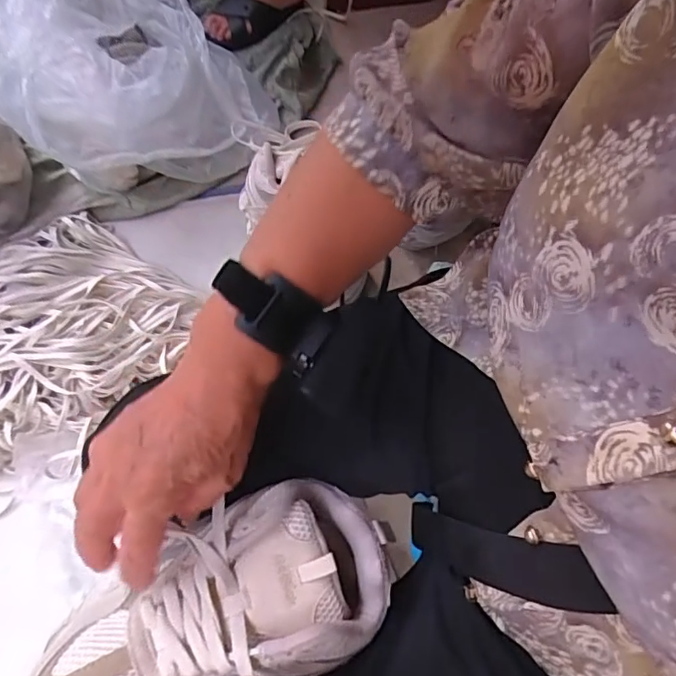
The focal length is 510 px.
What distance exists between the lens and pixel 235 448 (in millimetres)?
297

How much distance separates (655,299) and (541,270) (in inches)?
2.08

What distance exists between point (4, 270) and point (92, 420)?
259mm

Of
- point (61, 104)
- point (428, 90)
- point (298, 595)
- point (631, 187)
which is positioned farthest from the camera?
point (61, 104)

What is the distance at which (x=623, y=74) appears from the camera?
0.171 meters

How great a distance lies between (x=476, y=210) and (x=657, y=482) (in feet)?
0.571

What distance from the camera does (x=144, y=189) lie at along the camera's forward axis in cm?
91.8

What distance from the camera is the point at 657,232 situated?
165mm

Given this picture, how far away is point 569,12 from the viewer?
19.2 cm

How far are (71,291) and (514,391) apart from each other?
0.753 meters

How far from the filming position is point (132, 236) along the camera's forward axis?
912 millimetres

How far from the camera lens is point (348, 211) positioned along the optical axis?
10.79 inches

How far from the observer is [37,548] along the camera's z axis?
0.752m

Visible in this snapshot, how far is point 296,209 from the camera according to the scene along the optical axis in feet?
0.913

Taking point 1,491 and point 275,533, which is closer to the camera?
point 275,533

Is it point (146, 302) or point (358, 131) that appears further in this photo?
point (146, 302)

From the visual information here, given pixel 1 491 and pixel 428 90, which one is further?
pixel 1 491

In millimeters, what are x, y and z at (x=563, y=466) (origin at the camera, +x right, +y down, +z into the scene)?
(93, 52, 204)

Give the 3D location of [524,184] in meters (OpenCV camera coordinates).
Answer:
(0.089, -0.073, 0.229)

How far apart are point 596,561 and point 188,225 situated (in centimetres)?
86.9

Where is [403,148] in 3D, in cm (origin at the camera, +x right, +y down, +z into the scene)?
(3.5, -9.8, 25.6)

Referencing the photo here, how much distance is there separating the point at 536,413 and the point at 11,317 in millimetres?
810

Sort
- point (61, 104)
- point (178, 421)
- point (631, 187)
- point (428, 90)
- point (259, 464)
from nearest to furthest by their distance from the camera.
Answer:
point (631, 187) < point (428, 90) < point (178, 421) < point (259, 464) < point (61, 104)
